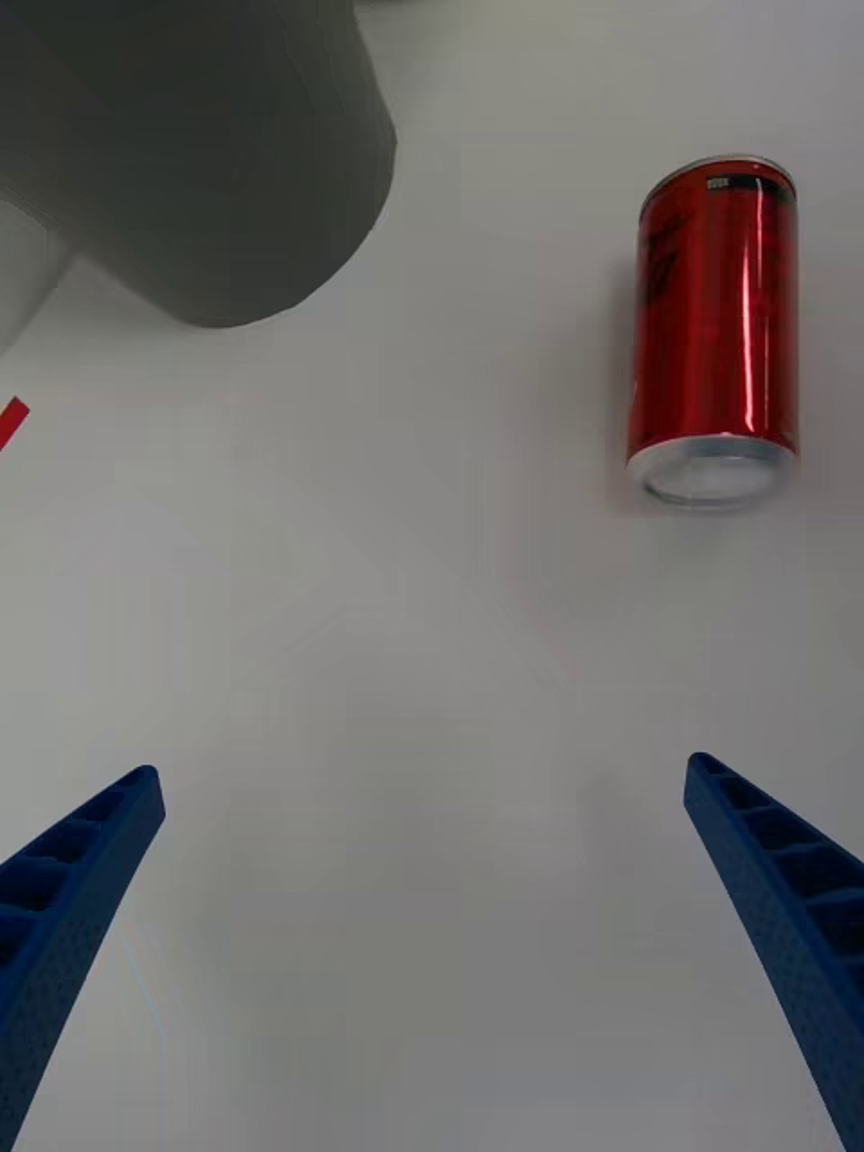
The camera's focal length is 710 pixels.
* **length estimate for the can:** 11.2 cm
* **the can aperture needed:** 4.9 cm
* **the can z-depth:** 21.3 cm
